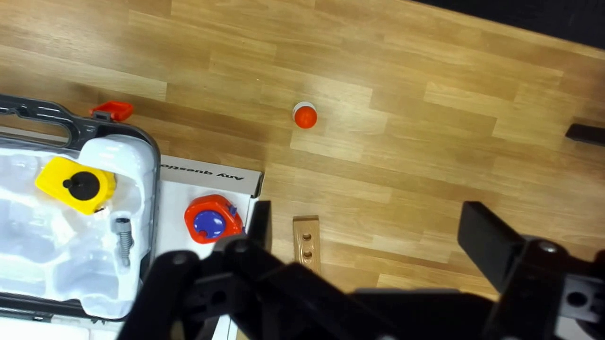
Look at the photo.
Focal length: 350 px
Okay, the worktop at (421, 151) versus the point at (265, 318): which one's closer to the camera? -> The point at (265, 318)
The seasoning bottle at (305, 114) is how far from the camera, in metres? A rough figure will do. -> 0.43 meters
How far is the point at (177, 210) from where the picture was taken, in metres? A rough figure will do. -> 0.42 meters
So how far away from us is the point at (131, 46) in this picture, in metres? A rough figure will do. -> 0.47 meters
